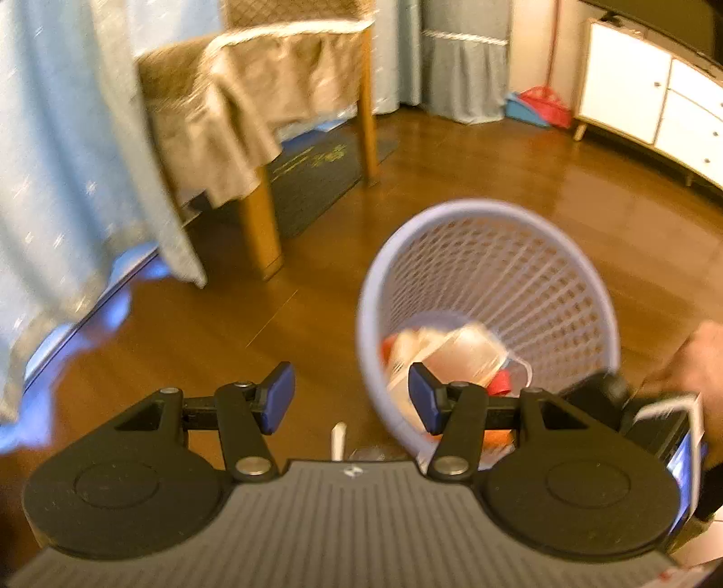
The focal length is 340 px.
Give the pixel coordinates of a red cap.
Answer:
(499, 385)

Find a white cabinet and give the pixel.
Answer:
(655, 100)

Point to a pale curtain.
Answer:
(68, 158)

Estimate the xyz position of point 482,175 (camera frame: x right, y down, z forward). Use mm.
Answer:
(362, -308, 850)

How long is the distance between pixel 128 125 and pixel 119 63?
94 millimetres

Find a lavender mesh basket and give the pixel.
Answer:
(452, 208)

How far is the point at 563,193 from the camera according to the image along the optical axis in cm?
78.9

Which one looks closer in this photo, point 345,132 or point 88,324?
point 88,324

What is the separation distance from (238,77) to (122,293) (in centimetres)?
52.4

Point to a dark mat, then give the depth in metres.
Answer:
[316, 177], 0.857 metres

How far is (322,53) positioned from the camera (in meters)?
0.443

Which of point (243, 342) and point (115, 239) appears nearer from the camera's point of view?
point (243, 342)

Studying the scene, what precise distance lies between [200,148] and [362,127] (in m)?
0.423

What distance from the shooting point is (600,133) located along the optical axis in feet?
3.596

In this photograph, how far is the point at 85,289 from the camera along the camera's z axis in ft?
1.609

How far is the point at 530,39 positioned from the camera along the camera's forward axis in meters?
1.036

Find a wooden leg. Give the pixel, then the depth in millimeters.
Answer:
(260, 235), 541 millimeters

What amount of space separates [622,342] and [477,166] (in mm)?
638

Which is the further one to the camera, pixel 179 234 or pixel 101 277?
pixel 101 277

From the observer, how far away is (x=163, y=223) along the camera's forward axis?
0.449 metres

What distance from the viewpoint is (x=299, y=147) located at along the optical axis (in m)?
1.012

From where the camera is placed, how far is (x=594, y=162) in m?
0.964

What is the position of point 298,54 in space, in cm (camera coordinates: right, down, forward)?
(-7.8, -33.6, 40.1)
